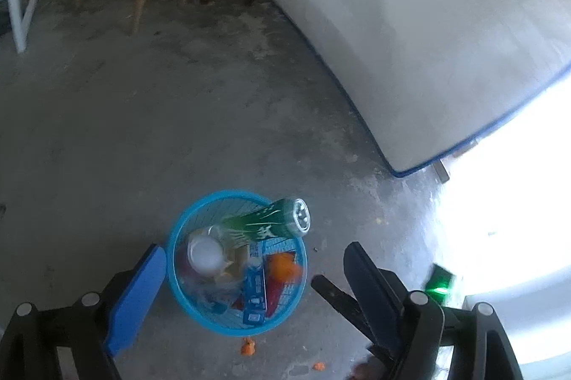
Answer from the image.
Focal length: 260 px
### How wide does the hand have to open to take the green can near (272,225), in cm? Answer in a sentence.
The real width of the green can near (272,225) is roughly 5.8 cm.

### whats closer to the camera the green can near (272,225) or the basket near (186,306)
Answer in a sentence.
The nearer to the camera, of the green can near (272,225) and the basket near (186,306), is the basket.

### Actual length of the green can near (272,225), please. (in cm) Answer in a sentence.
Based on the photo, the length of the green can near (272,225) is estimated at 16.8 cm.

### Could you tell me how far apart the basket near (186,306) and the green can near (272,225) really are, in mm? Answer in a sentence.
The estimated distance from the green can near (272,225) to the basket near (186,306) is 192 mm.

